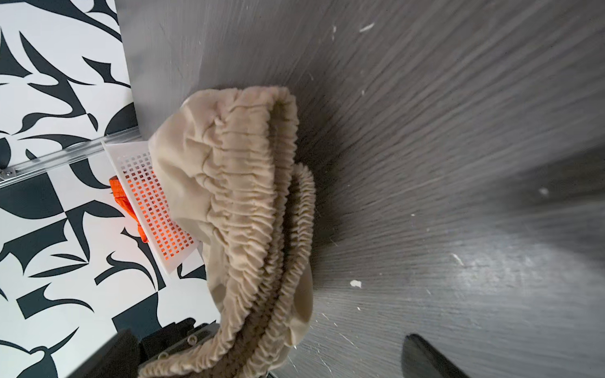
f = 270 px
Operator: Next, the distance between the spot at pixel <536, 309> and the waistband at pixel <235, 181>.
Robot: ~125 millimetres
Operator: Next, the distance between the spot at pixel <123, 31> and the spot at pixel <220, 117>.
Robot: ~488 millimetres
Operator: Next, the distance between the spot at pixel <257, 200> and the spot at pixel <414, 370>.
Robot: ~84 millimetres
Operator: Next, the distance between the spot at pixel <472, 22> and the spot at pixel <401, 330>.
Robot: ~152 millimetres
Operator: Range to the waistband at pixel <235, 181>?
Robot: ~129 millimetres
Operator: Tell me if the spot at pixel <220, 117> is nearer to the camera than 300 millimetres.
Robot: Yes
Operator: Depth reading at the spot at pixel <401, 330>?
Robot: ~172 millimetres
